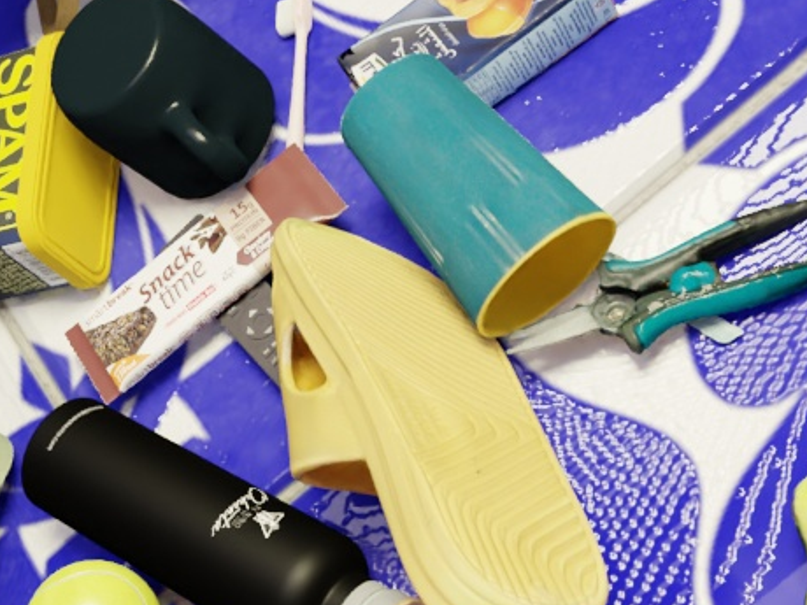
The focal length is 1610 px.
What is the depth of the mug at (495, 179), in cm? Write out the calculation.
Opposite edges: (359, 88), (568, 297)
Actual size ≈ 13.5 cm
Size in pixels = sqrt((568 - 359)^2 + (297 - 88)^2) = 296 px
Distance = focal length * actual size / size in pixels = 1610 * 13.5 / 296 = 73.4 cm
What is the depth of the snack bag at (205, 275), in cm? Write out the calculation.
Opposite edges: (84, 368), (321, 173)
Actual size ≈ 15.7 cm
Size in pixels = sqrt((321 - 84)^2 + (368 - 173)^2) = 307 px
Distance = focal length * actual size / size in pixels = 1610 * 15.7 / 307 = 82.3 cm
